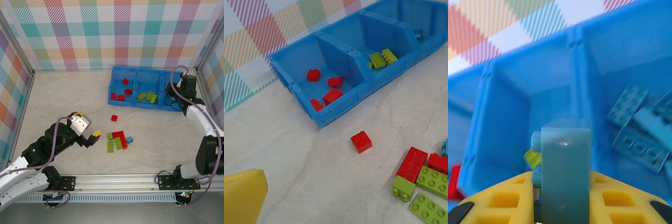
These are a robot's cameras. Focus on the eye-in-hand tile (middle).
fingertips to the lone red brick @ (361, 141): 287 mm
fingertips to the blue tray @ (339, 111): 340 mm
